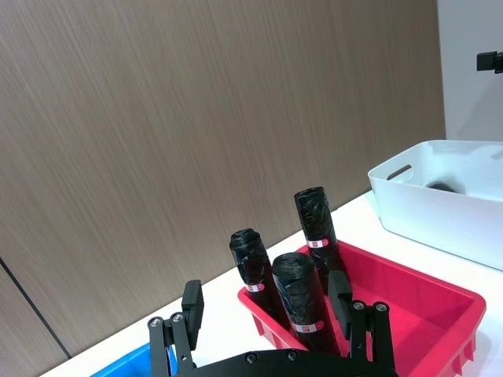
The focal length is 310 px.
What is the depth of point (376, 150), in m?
0.743
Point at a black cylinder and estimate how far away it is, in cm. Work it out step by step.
Pixel: (294, 269)
Edge pixels: (286, 311), (324, 300)
Apparent span = √((324 − 286)² + (311 − 300)²) = 40 px
Physical span ≈ 3.9 cm
Depth = focal length × physical span / apparent span = 310 × 3.9 / 40 = 30.2 cm
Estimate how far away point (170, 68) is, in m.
0.501
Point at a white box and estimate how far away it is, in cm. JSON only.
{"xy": [461, 224], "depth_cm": 43.1}
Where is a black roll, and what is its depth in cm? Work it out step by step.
Pixel: (311, 202)
Edge pixels: (307, 243), (335, 236)
Apparent span = √((335 − 307)² + (243 − 236)²) = 29 px
Physical span ≈ 4.1 cm
Depth = focal length × physical span / apparent span = 310 × 4.1 / 29 = 43.8 cm
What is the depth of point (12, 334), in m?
0.461
